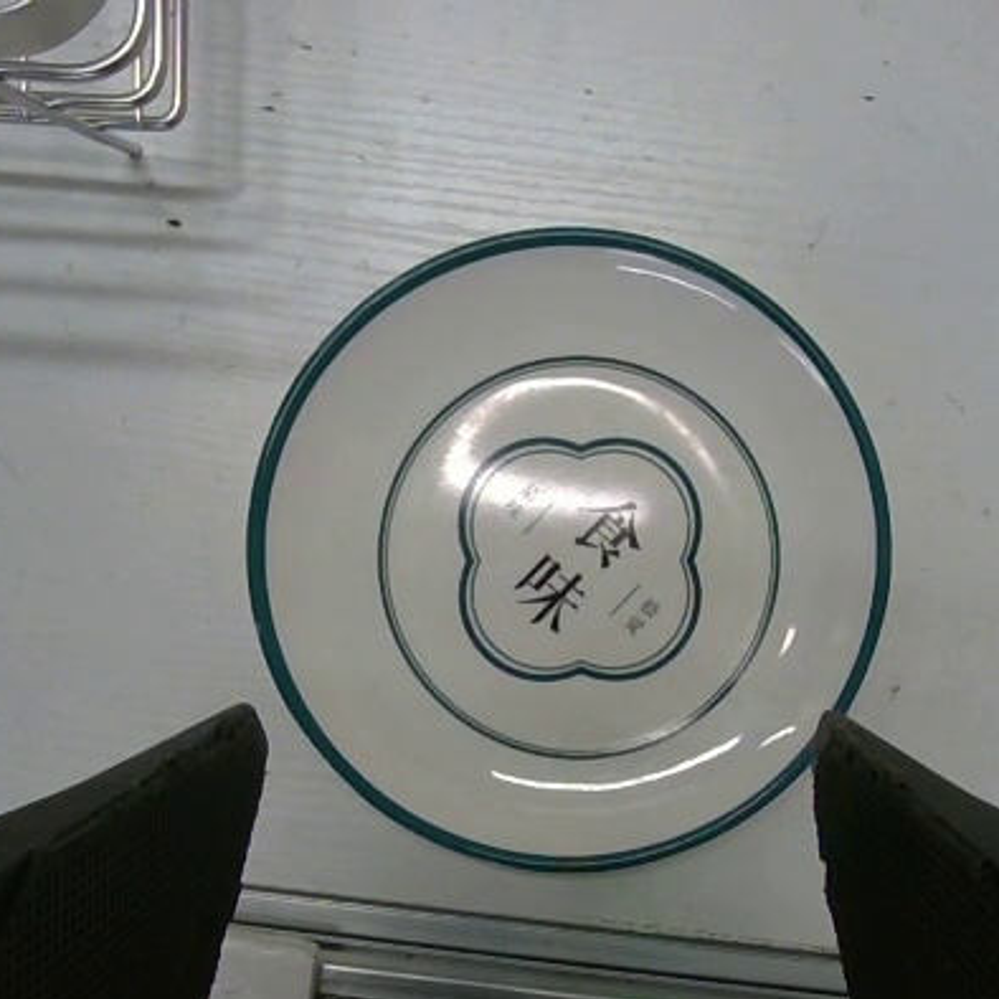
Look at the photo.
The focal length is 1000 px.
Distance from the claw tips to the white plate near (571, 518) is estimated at 14.7 centimeters.
